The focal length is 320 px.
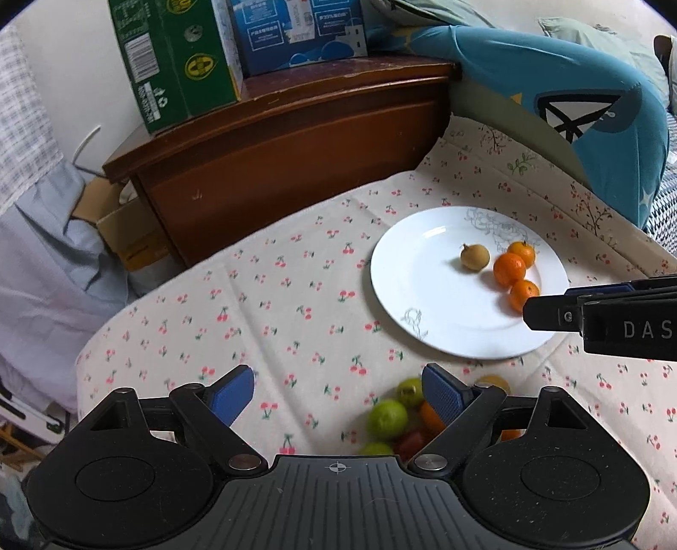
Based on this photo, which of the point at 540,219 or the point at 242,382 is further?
the point at 540,219

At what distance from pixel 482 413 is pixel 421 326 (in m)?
0.180

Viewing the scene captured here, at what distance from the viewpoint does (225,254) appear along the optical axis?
375 mm

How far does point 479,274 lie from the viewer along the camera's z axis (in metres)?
0.298

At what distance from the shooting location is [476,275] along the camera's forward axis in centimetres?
29.7

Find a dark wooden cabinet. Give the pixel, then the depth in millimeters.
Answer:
(294, 138), 376 millimeters

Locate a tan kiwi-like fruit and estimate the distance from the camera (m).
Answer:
(475,256), 0.289 m

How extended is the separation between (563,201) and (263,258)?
359 mm

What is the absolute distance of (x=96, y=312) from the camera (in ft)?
1.478

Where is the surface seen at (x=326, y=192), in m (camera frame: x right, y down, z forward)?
(-0.017, -0.119, 0.446)

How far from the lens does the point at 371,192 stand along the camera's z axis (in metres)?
0.421

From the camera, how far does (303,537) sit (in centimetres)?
3.9

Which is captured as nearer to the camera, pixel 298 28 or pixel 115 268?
pixel 298 28

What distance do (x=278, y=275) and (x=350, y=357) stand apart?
0.129 meters

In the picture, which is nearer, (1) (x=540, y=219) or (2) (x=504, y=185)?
(1) (x=540, y=219)

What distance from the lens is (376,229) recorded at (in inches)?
14.67

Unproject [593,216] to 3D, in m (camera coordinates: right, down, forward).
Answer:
(0.277, -0.069, 0.260)

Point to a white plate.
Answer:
(428, 297)

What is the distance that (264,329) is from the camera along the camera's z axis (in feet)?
0.957

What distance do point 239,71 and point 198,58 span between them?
0.701ft
